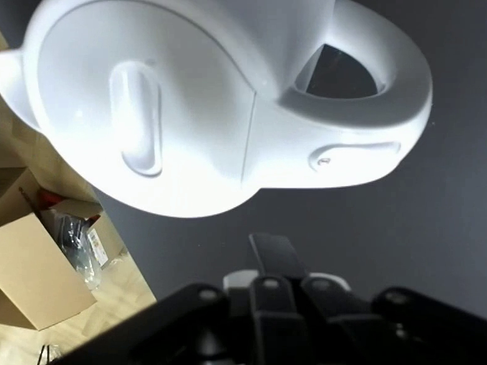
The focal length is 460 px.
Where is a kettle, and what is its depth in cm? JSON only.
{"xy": [155, 76], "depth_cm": 17.6}
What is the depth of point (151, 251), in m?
0.594
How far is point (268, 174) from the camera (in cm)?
19.6
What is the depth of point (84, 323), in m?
2.763
